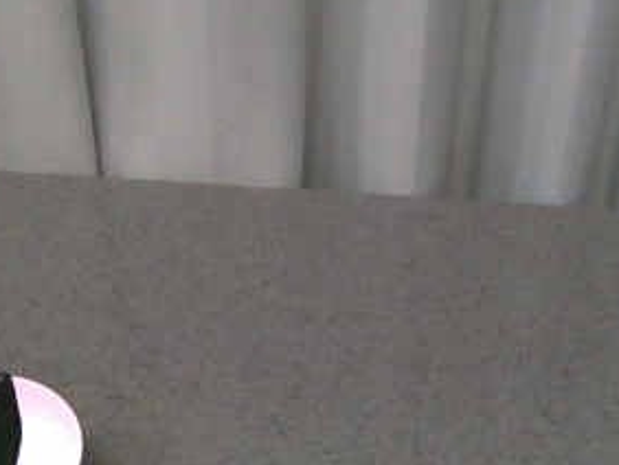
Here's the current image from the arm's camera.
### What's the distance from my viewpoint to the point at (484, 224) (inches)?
26in

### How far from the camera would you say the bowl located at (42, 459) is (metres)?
0.44m

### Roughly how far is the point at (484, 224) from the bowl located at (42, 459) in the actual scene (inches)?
15in

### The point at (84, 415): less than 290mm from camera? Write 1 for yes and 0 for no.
0

